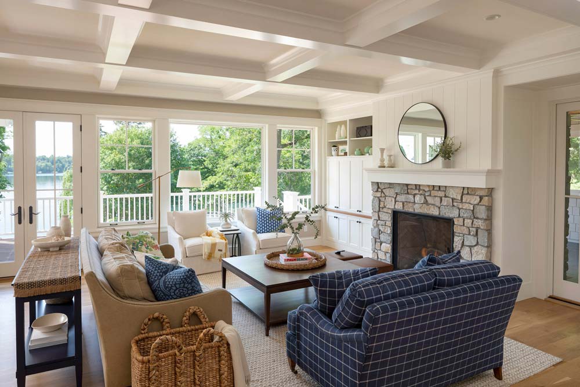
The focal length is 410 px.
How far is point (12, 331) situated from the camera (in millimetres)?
3629

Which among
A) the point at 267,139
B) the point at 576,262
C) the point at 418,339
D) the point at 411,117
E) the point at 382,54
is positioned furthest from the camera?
the point at 267,139

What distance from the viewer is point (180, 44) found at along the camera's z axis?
3838 mm

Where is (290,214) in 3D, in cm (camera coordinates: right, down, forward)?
(1, 36, 713)

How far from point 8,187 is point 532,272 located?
6.35 metres

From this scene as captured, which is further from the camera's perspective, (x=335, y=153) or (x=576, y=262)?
(x=335, y=153)

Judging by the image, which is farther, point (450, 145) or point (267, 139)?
point (267, 139)

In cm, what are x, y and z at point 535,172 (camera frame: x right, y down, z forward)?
(269, -24, 449)

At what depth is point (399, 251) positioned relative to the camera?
18.1 ft

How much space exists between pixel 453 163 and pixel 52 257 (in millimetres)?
4032

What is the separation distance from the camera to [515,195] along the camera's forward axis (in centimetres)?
435

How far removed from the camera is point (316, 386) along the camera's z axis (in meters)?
2.76

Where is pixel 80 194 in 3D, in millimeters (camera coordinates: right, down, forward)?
(-2833, 8, 5531)

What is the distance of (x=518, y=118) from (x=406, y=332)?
3.12 m

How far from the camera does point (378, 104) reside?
5.67 m

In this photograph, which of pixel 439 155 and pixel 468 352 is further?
pixel 439 155

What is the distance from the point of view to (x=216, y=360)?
2.46 m

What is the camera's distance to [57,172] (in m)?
5.41

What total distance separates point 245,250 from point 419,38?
387 centimetres

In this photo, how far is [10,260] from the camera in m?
5.25

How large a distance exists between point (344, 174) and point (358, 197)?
53 centimetres

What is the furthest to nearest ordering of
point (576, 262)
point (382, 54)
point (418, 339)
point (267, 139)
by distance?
point (267, 139) > point (576, 262) > point (382, 54) > point (418, 339)

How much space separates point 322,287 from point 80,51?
10.5 feet
